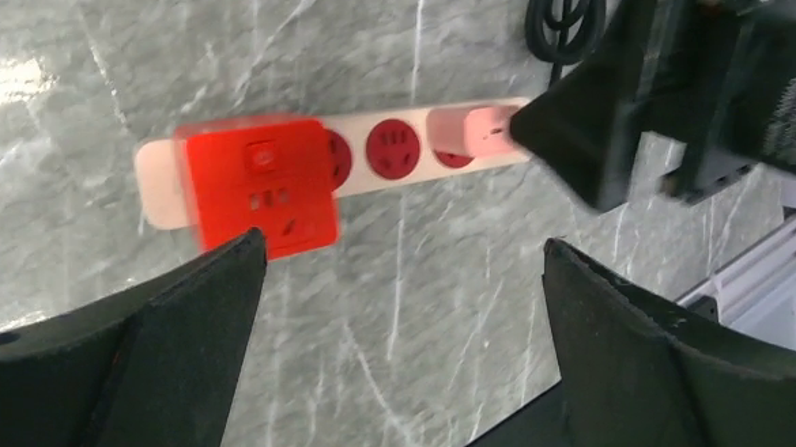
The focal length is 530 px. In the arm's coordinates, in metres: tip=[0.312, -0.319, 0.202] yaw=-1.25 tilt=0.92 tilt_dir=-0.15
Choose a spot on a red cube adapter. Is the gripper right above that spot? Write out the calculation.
Red cube adapter: at (257, 173)
Going straight down, the gripper lands at: (295, 205)
Error right in the image: about -0.016 m
Error up in the image: about 0.014 m
Image right, in the arm's axes = (cos(yaw), sin(yaw)) = (cos(-1.25), sin(-1.25)) = (0.315, -0.949)
Image up, in the arm's axes = (-sin(yaw), cos(yaw)) = (0.949, 0.315)
Move = error right * image right + error up * image up = -0.016 * (0.315, -0.949) + 0.014 * (0.949, 0.315) = (0.008, 0.020) m
Target = tip + move = (0.312, -0.319) + (0.008, 0.020) = (0.320, -0.299) m
Distance to move = sqrt(0.008^2 + 0.020^2) = 0.022 m
Lined up (within 0.02 m)? 0.022 >= 0.02, so no
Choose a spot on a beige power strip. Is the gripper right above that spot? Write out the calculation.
Beige power strip: at (163, 207)
Going straight down, the gripper lands at: (295, 205)
Error right in the image: about -0.047 m
Error up in the image: about -0.006 m
Image right, in the arm's axes = (cos(yaw), sin(yaw)) = (cos(-1.25), sin(-1.25)) = (0.315, -0.949)
Image up, in the arm's axes = (-sin(yaw), cos(yaw)) = (0.949, 0.315)
Move = error right * image right + error up * image up = -0.047 * (0.315, -0.949) + (-0.006) * (0.949, 0.315) = (-0.020, 0.043) m
Target = tip + move = (0.312, -0.319) + (-0.020, 0.043) = (0.292, -0.276) m
Distance to move = sqrt((-0.020)^2 + 0.043^2) = 0.047 m
Lined up (within 0.02 m)? 0.047 >= 0.02, so no
